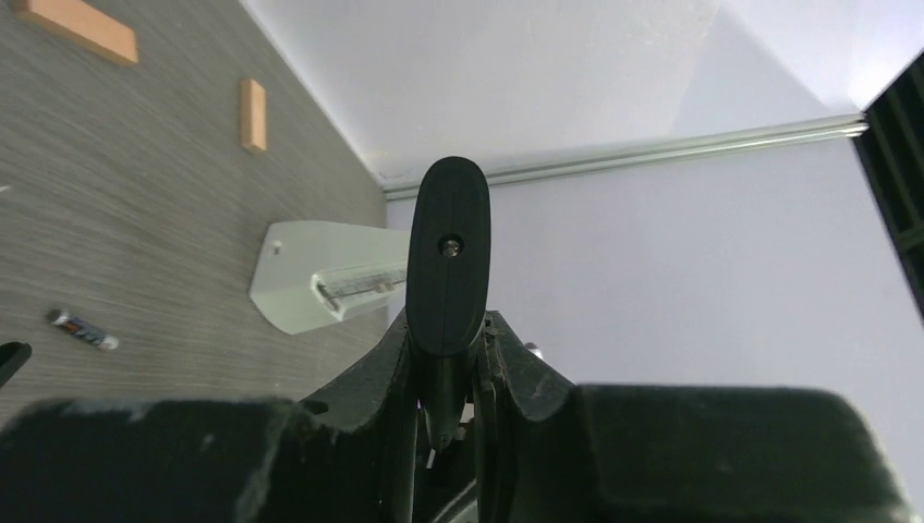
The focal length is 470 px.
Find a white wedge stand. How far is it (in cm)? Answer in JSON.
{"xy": [331, 266], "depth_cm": 48.3}
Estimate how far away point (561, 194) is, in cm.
97.1
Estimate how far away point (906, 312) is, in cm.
79.4
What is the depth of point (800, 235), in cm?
86.3
